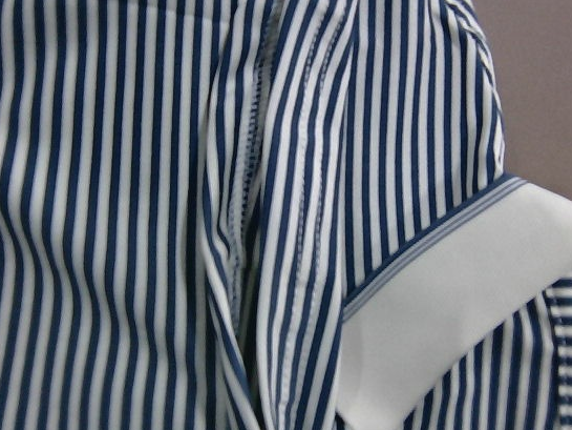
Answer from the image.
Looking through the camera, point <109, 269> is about 151 mm away.
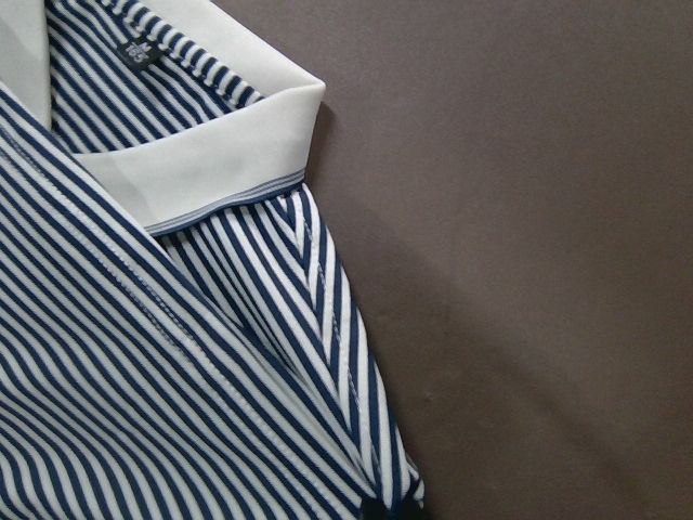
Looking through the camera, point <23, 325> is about 211 mm away.
